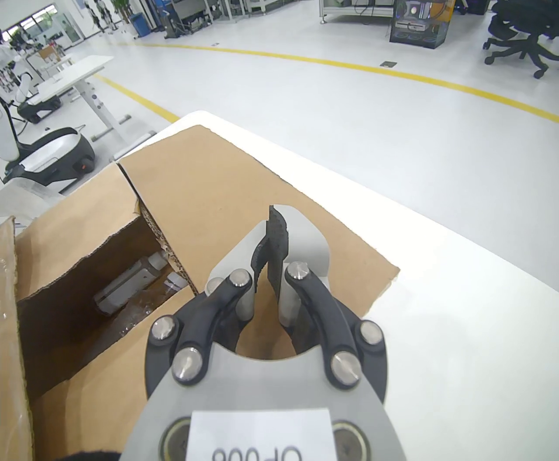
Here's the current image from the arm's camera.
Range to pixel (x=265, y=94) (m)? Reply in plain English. The range from the camera to pixel (x=265, y=94) is 1.85 m.
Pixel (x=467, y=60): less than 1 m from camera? no
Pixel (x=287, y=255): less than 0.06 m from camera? no
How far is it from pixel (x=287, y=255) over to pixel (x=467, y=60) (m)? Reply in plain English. The estimated distance from pixel (x=467, y=60) to pixel (x=287, y=255) is 2.64 m.
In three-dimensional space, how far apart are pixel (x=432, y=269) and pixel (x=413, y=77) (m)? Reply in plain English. The distance of pixel (x=432, y=269) from pixel (x=413, y=77) is about 2.03 m.
